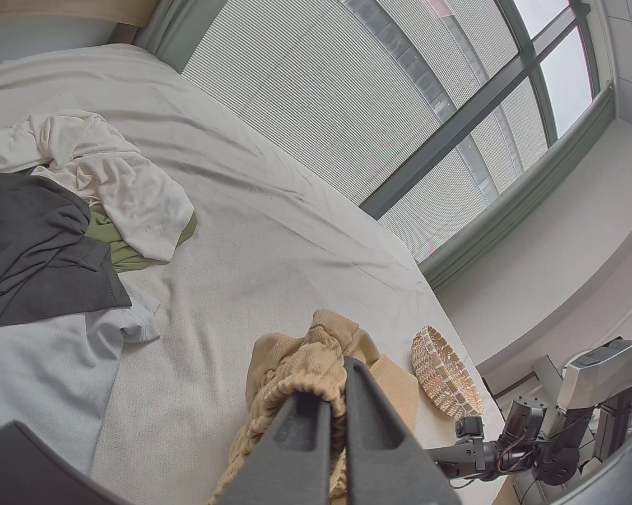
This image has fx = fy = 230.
> What's the camera depth reading for the spot at 162,265?
A) 0.287 metres
B) 0.133 metres
A)
> Estimate, in the real 3D scene, the distance from the spot at 453,365 to the spot at 247,322.
A) 0.650 metres
B) 0.070 metres
C) 0.310 metres
D) 0.148 metres
A)
> Tell me the distance from the viewpoint to the spot at 453,365.
A) 1.324 metres
B) 0.618 metres
C) 2.837 metres
B)
> Camera distance of the spot at 518,241?
A) 2.638 metres
B) 0.506 metres
C) 0.877 metres
D) 1.521 metres
D)
> Looking at this photo, what's the depth of the spot at 247,322?
A) 0.712 metres
B) 0.328 metres
B)
> The spot at 240,167: more than 0.3 metres from the lens or not?
A) Yes
B) No
A)
> Which object has the greater depth, the spot at 212,133 or the spot at 522,334?
A) the spot at 522,334
B) the spot at 212,133
A)
> How far apart are the spot at 518,241 and the spot at 212,133 in real space, point to point?
A) 1.322 metres
B) 2.209 metres
B)
